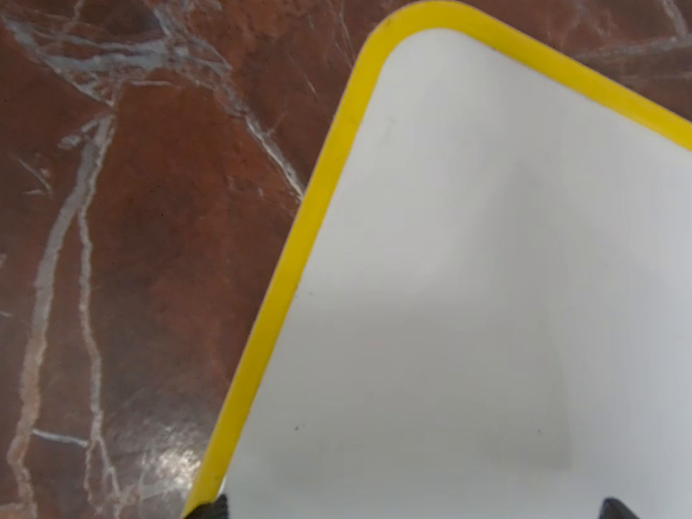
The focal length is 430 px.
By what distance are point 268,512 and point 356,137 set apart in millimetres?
87

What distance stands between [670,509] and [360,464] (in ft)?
0.271

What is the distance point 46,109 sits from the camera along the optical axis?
0.109 m

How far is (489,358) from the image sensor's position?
0.102m

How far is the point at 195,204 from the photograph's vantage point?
108mm

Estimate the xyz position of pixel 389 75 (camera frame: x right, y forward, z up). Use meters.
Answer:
(0.011, 0.103, 0.040)

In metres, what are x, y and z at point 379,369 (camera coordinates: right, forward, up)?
(0.009, 0.103, -0.025)

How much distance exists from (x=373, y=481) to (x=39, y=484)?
7.8cm

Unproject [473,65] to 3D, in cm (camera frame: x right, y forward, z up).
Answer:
(3.1, 10.2, 4.3)

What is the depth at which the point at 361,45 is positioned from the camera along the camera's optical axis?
10.6 cm

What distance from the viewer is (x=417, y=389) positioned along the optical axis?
0.103 metres

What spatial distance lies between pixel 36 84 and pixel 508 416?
133 millimetres

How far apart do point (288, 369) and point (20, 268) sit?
6.5 centimetres

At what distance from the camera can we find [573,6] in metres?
0.104

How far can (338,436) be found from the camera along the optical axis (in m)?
0.104

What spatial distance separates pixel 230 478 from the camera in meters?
0.104

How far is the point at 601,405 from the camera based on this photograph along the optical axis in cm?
10.1

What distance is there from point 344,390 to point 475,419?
3.4 cm
